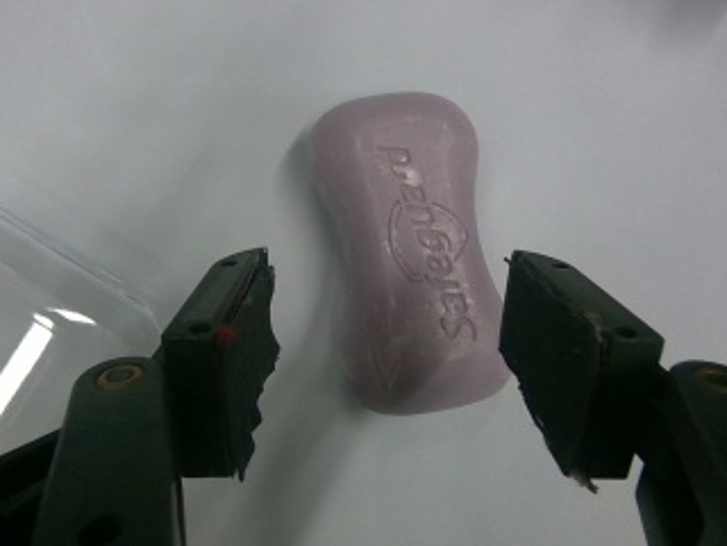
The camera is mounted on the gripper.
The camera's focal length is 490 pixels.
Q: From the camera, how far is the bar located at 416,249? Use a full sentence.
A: The bar located at 416,249 is at a depth of 134 millimetres.
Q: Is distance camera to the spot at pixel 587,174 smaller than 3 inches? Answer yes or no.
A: no
